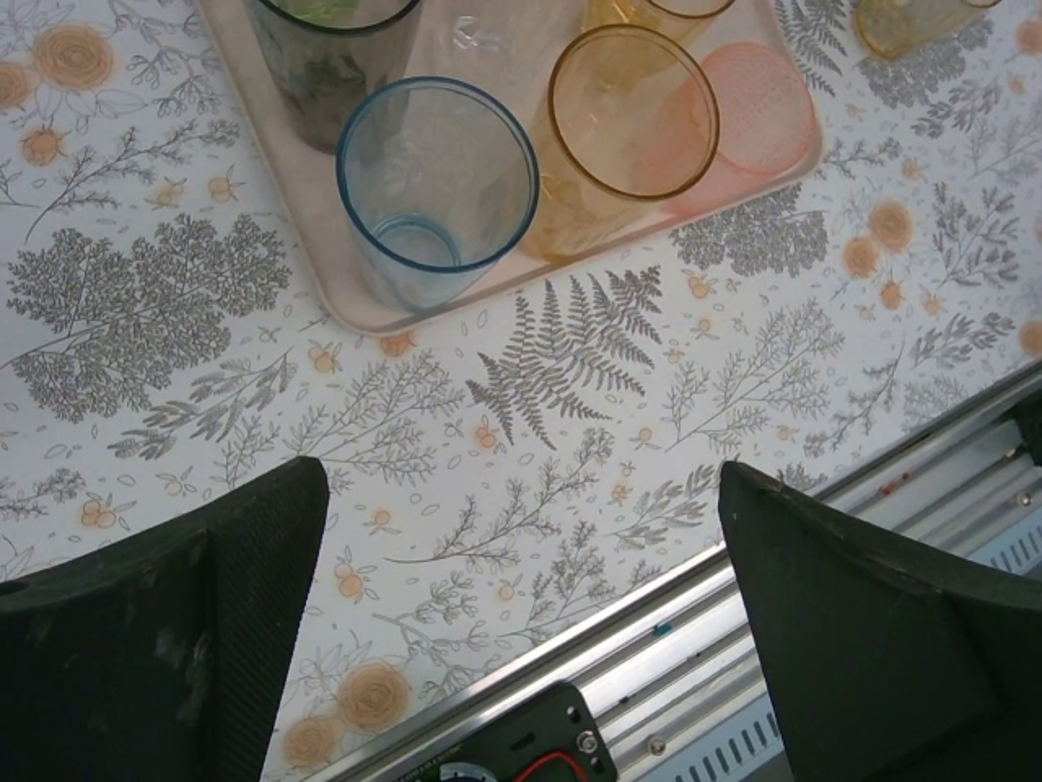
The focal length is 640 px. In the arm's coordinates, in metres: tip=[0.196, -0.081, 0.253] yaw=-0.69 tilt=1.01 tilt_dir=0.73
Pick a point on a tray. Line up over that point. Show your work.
Tray: at (305, 178)
Spot straight below the gripper: (427, 469)
Offset right in the picture ~ -0.078 m
Offset up in the picture ~ 0.173 m
Picture right, in the arm's axes = (cos(yaw), sin(yaw)) = (cos(-0.69), sin(-0.69)) = (0.771, -0.637)
Picture up, in the arm's axes = (-sin(yaw), cos(yaw)) = (0.637, 0.771)
Move = offset right * picture right + offset up * picture up = -0.078 * (0.771, -0.637) + 0.173 * (0.637, 0.771) = (0.050, 0.183) m
Target = tip + move = (0.196, -0.081) + (0.050, 0.183) = (0.246, 0.102) m
Distance to move = sqrt(0.050**2 + 0.183**2) = 0.190 m
Lined up to begin with (within 0.02 m)? 0.190 >= 0.02, so no
